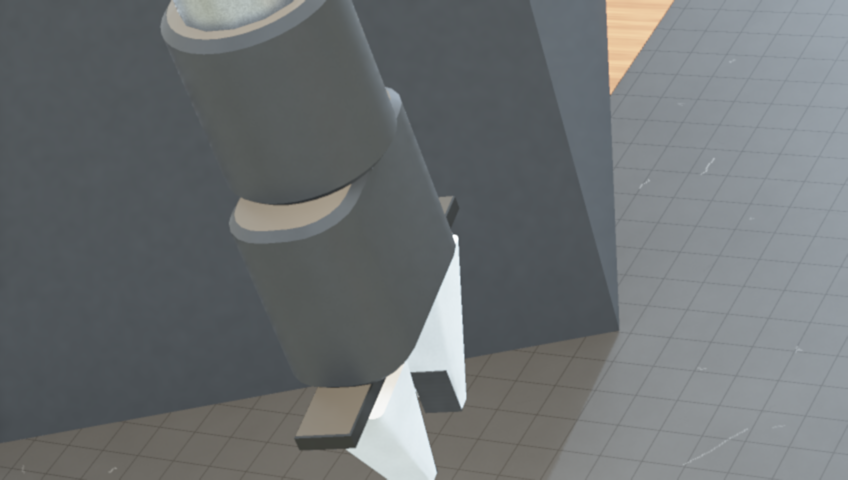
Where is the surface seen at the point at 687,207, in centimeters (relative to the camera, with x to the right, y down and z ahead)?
(11.7, -1.4, 121.2)

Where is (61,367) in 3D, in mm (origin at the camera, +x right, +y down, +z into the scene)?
(-155, 55, 1174)

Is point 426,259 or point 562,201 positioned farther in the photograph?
point 562,201

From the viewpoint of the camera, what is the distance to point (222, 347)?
116.5 centimetres

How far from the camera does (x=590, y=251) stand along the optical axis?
1.129 meters

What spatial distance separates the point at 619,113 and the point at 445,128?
20.9 cm

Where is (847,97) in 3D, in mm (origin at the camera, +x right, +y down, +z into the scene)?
(193, -65, 1249)

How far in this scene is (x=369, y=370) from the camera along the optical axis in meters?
0.824

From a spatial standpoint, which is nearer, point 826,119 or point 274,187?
point 274,187

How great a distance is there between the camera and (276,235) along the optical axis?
2.620 feet

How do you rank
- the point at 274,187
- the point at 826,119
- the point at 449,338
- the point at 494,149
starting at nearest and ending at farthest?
the point at 274,187, the point at 449,338, the point at 494,149, the point at 826,119

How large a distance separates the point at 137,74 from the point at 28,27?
4.7cm

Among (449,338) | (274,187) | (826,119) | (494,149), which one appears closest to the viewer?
(274,187)

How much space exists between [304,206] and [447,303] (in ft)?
0.302

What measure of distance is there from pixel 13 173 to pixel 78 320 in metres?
0.078

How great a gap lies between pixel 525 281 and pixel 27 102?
218 millimetres

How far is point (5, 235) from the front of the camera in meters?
1.134

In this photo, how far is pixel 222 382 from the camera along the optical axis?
1176mm

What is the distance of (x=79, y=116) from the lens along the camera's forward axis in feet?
3.602

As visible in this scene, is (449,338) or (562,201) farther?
(562,201)

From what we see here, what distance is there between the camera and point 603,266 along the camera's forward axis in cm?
113.8

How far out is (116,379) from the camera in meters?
1.177

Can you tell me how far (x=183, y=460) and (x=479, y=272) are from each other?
15.0 centimetres
